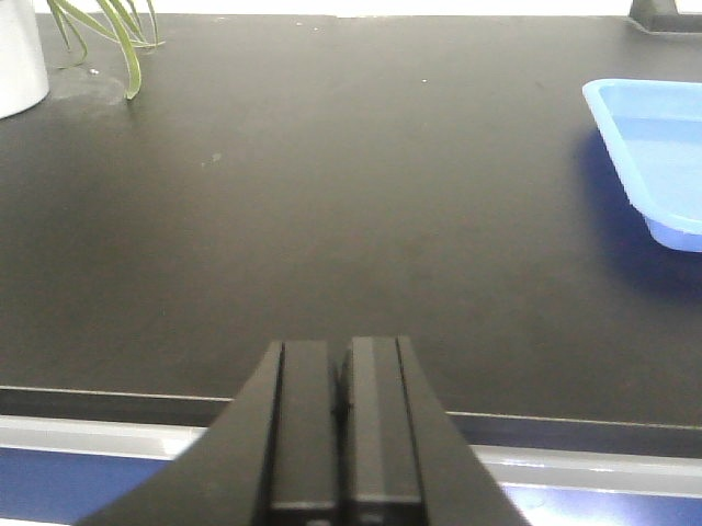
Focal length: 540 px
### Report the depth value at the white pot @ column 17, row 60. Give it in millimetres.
Estimated at 520 mm.

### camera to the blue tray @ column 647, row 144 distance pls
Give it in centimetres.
Approximately 45.4 cm.

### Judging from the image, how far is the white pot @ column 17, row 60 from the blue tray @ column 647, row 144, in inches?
I get 22.6 in.

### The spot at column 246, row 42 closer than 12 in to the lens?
No.

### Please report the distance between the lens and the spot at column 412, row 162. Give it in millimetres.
Approximately 444 mm.

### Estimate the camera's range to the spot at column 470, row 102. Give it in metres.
The depth is 0.538 m.

